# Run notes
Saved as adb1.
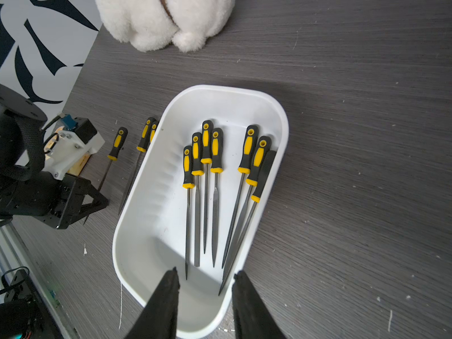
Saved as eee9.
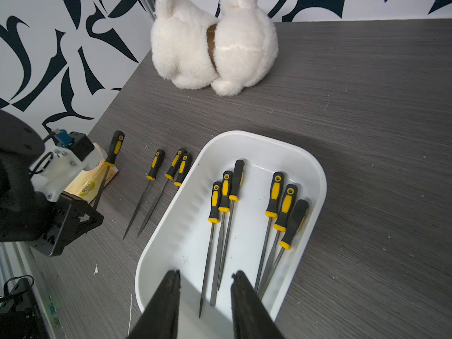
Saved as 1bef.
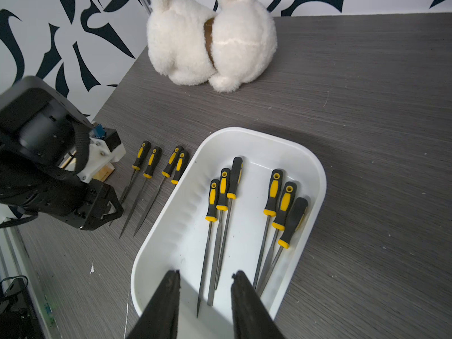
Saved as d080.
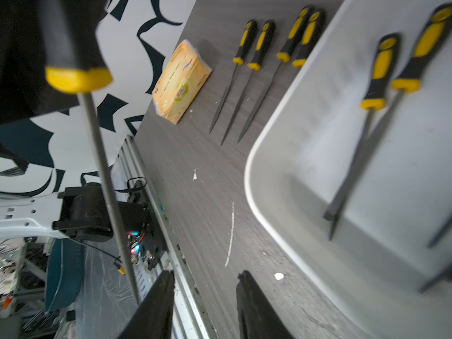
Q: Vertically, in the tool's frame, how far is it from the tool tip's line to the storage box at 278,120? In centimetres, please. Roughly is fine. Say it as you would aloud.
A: Five centimetres up.
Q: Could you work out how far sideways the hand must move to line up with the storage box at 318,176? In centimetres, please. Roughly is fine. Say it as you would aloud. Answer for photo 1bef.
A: Eleven centimetres right.
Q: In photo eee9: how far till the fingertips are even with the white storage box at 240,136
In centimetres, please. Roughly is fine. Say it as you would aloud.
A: Twenty centimetres.
